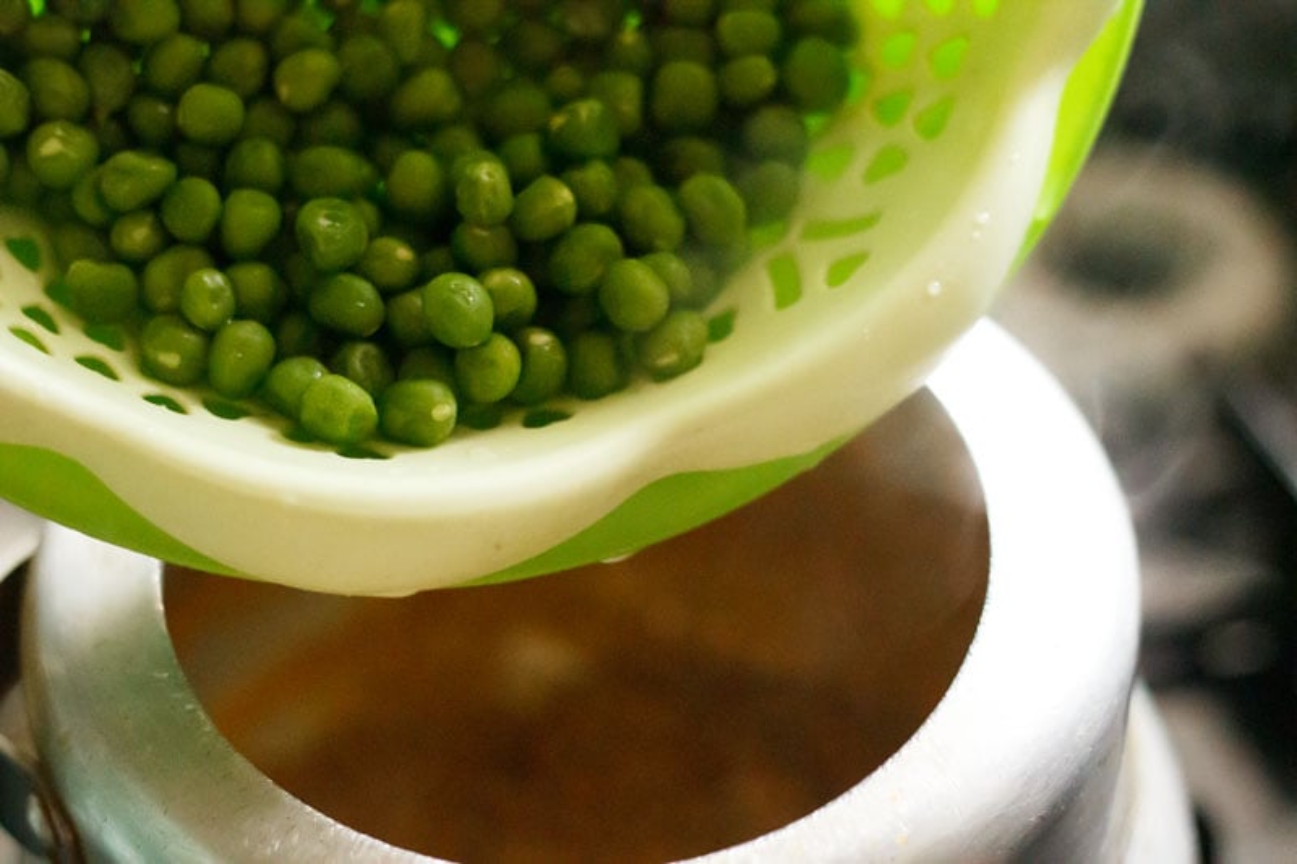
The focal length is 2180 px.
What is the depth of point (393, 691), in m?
0.302
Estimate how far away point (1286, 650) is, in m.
0.323
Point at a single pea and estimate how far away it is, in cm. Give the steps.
Pixel: (331, 172)
Edge pixels: (289, 169), (376, 175)
Span in the image = sqrt((376 - 289)^2 + (175 - 169)^2) = 87 px
True span: about 1.1 cm
Distance from the camera = focal length * true span / span in the image = 2180 * 1.1 / 87 = 27.6 cm
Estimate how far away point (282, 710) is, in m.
0.295
